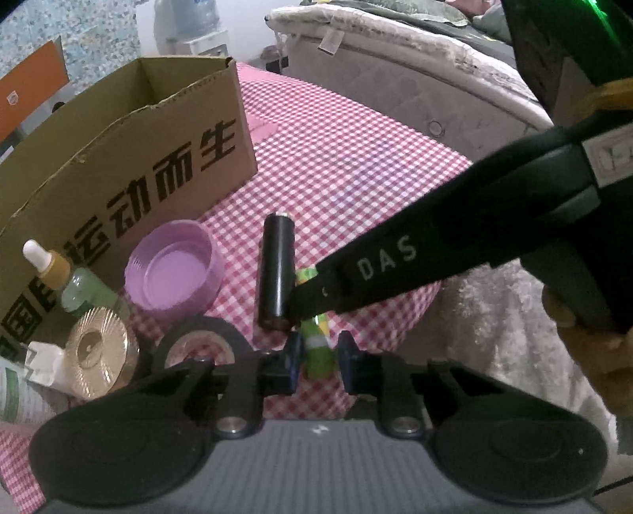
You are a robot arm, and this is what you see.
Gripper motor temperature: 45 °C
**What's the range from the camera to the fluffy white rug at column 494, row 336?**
7.7 inches

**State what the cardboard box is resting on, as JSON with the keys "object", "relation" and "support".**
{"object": "cardboard box", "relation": "on", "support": "table with a checked cloth"}

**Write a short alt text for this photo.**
A black gripper reaches towards small items on a checked tablecloth beside a cardboard box.

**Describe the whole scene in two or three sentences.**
A black gripper reaches over a table covered with a pink and white checked cloth. On the table are a cardboard box with dark printed characters, a dropper bottle, a round purple item, a gold-lidded jar and other small items. Behind the table is a bed with a quilted mattress, and a hand is visible at the right edge.

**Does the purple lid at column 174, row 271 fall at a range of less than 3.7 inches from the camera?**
No

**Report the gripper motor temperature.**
45 °C

